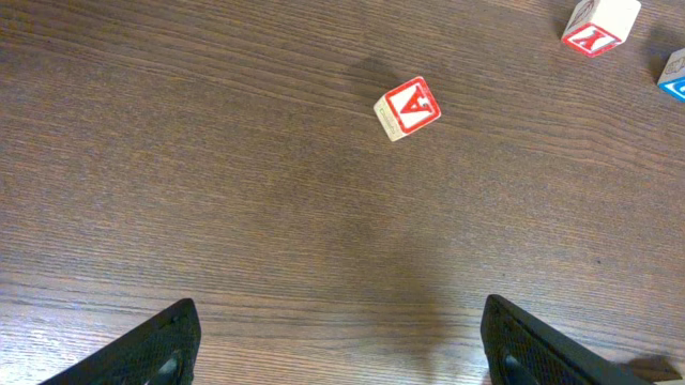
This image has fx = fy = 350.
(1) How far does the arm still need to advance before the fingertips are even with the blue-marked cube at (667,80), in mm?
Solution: 216 mm more.
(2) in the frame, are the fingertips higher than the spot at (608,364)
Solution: Yes.
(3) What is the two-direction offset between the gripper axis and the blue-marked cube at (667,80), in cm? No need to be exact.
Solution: You'd move 26 cm right and 3 cm up.
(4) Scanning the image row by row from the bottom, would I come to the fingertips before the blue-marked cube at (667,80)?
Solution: Yes.
